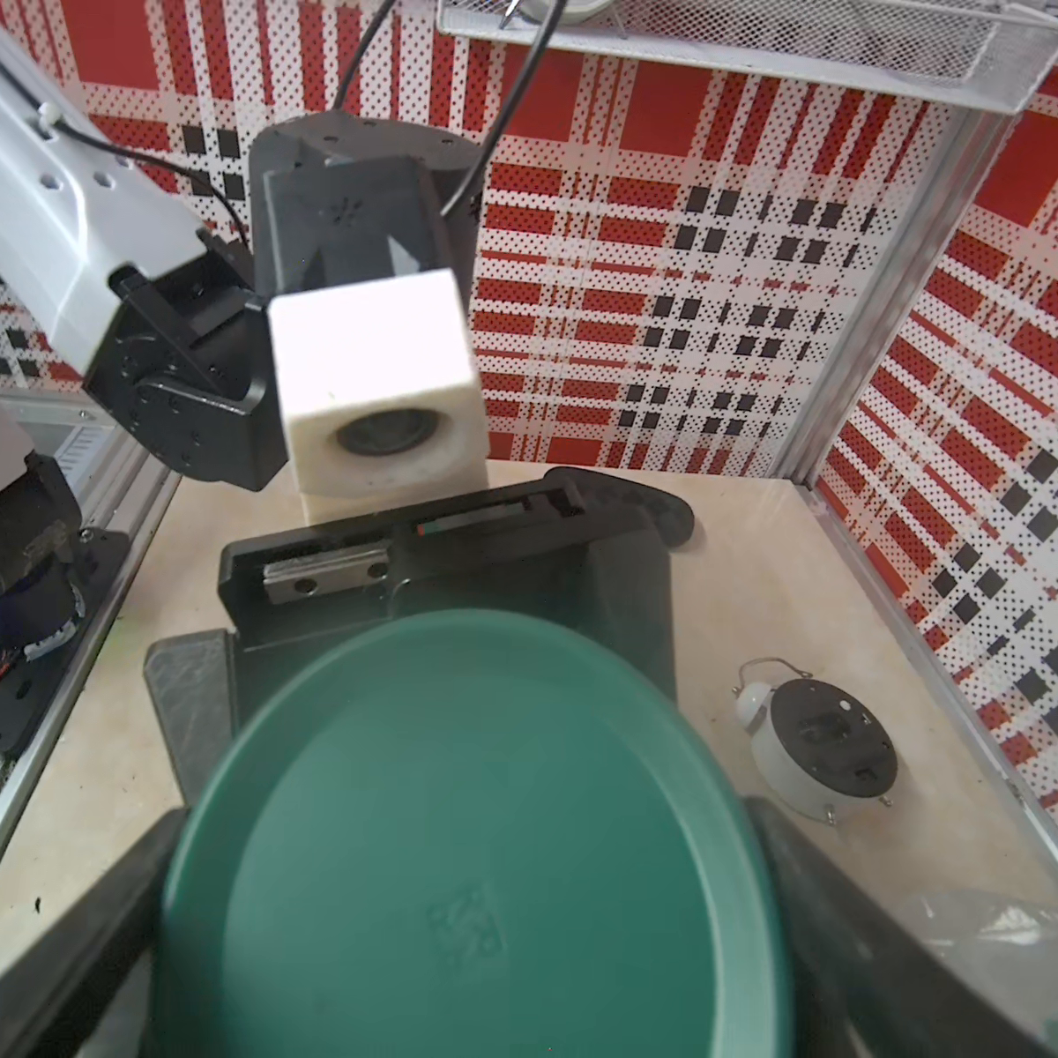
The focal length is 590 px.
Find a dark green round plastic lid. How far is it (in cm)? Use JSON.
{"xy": [496, 784], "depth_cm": 7.7}
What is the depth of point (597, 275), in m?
0.632
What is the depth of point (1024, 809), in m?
0.481
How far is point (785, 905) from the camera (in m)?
0.077
